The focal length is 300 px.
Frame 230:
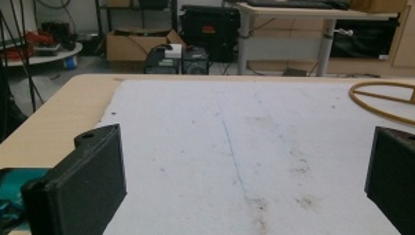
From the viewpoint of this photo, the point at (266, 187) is 0.8ft away.
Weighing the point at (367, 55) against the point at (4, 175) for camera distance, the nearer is the point at (4, 175).
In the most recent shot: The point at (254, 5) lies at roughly 5.3ft from the camera.
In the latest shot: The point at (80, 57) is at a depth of 9.6ft.
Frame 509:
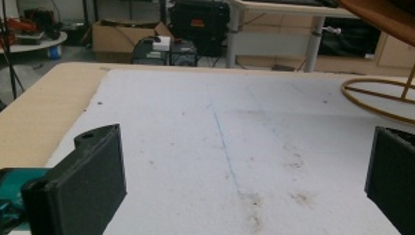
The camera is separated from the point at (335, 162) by 0.9ft.
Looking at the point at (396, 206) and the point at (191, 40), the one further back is the point at (191, 40).
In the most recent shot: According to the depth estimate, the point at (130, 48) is 8.0ft from the camera.
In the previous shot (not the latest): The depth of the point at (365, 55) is 8.8ft.
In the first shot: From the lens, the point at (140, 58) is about 8.2ft away.
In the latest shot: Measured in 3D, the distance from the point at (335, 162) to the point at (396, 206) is 0.6ft.
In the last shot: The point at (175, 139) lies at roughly 0.9ft from the camera.
